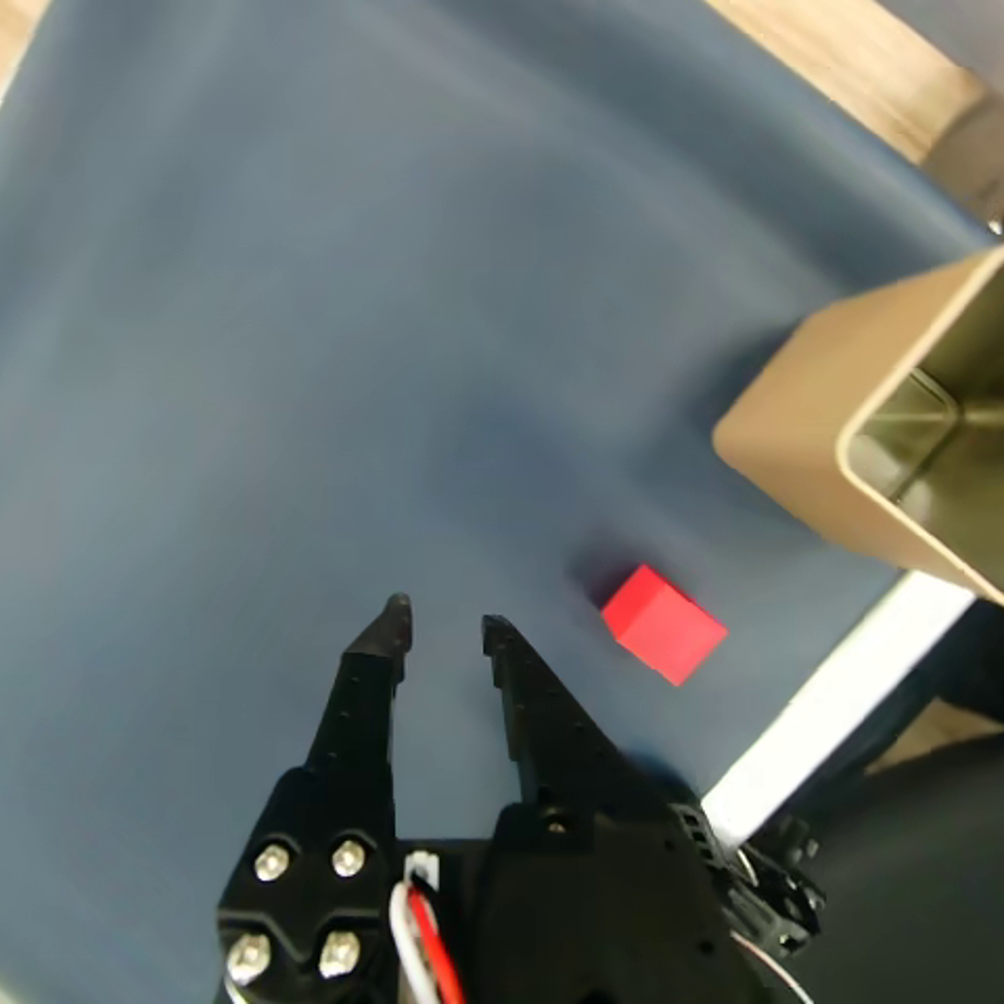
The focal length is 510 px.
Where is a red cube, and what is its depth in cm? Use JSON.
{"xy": [662, 624], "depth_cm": 20.9}
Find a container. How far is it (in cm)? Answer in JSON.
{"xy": [802, 438], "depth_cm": 15.6}
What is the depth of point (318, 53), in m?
0.218
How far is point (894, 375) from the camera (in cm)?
13.4
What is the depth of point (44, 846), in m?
0.284
